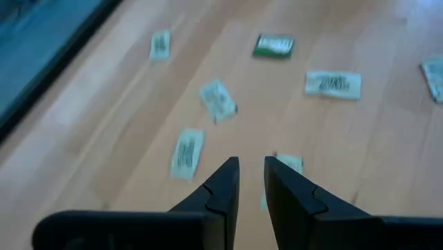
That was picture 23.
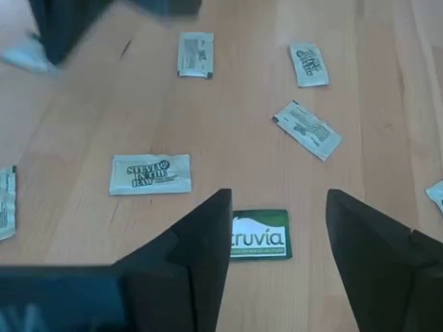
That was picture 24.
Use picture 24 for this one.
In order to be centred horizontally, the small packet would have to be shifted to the right.
